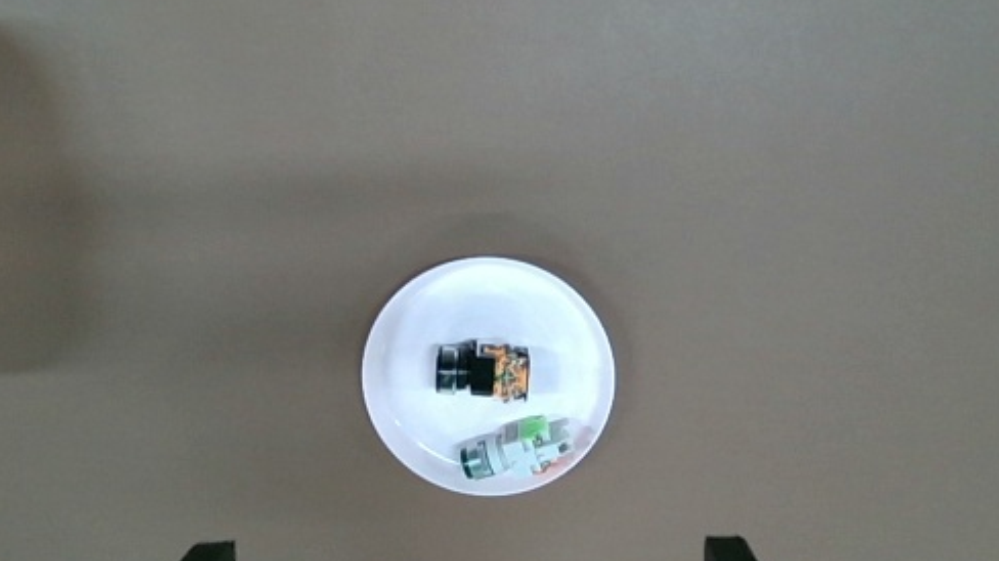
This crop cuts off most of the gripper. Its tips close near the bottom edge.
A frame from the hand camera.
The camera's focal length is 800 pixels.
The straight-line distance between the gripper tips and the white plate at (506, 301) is 41.7 cm.
